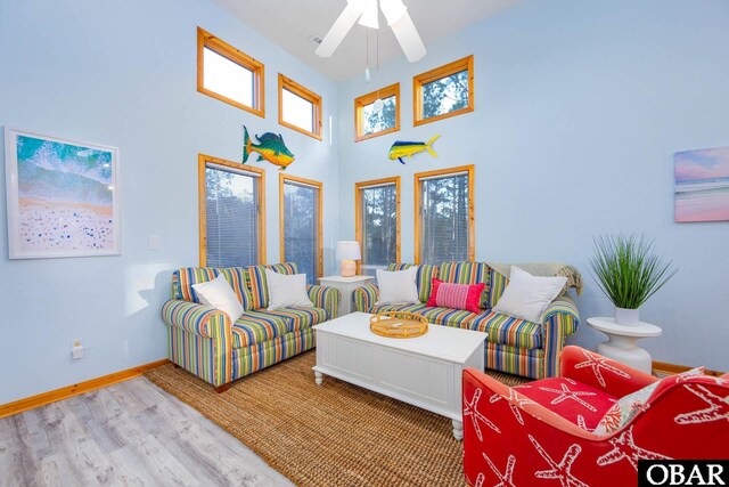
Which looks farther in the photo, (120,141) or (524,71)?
(524,71)

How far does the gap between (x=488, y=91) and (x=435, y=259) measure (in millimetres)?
2143

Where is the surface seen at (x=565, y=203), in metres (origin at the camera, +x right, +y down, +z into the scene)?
(2.11, -0.42, 3.04)

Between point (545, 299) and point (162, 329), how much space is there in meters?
3.60

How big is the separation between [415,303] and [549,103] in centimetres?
262

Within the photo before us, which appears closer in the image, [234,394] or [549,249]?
[234,394]

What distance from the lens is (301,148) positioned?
4219mm

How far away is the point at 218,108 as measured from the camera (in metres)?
3.25

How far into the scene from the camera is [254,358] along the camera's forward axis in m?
2.53

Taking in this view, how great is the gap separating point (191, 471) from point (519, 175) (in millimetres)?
3749

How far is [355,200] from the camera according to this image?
4613 millimetres

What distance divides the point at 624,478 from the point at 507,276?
2423 mm

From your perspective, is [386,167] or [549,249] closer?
[549,249]

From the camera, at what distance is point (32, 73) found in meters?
2.14

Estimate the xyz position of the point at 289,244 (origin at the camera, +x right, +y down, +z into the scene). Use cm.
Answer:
(-107, 2, 414)

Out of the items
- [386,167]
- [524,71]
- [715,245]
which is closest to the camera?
[715,245]

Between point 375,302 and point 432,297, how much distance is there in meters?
0.65

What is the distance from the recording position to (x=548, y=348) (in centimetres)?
231

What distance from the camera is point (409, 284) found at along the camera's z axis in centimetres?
344

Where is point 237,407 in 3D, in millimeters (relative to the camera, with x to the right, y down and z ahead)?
(-915, 1182, 2086)

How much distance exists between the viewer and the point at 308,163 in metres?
4.32

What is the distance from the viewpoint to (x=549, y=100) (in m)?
3.12

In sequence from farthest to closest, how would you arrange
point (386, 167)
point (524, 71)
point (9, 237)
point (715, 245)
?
point (386, 167)
point (524, 71)
point (715, 245)
point (9, 237)
